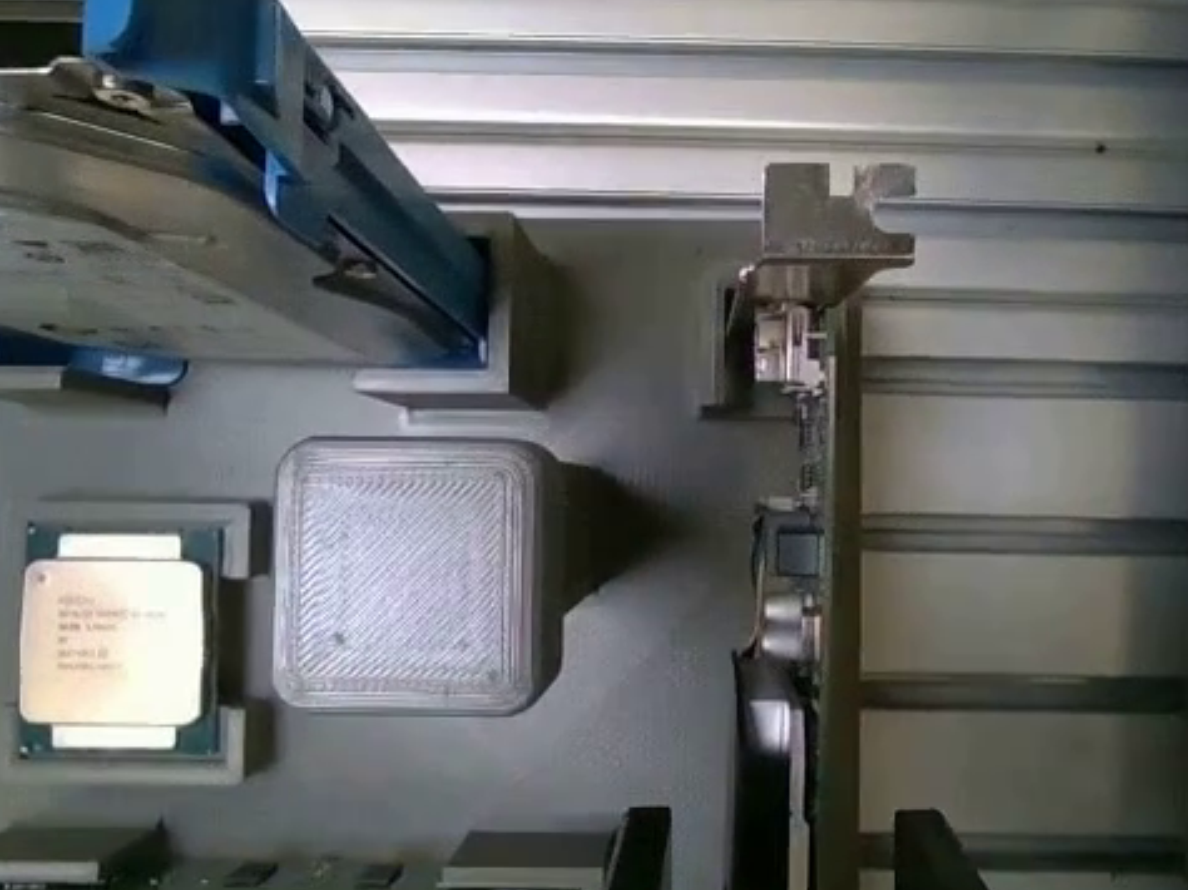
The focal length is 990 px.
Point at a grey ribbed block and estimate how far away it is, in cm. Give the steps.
Location: (412, 577)
Edges: (274, 576), (565, 576)
Size in pixels = 565 − 274 = 291 px
Real size ≈ 2.9 cm
Distance = focal length × real size / size in pixels = 990 × 2.9 / 291 = 9.9 cm
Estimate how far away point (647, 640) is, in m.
0.237
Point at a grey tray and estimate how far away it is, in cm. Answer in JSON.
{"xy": [635, 595], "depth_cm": 23.8}
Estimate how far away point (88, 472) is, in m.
0.237
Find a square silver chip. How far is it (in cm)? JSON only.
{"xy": [111, 645], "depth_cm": 21.9}
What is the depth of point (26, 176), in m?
0.108
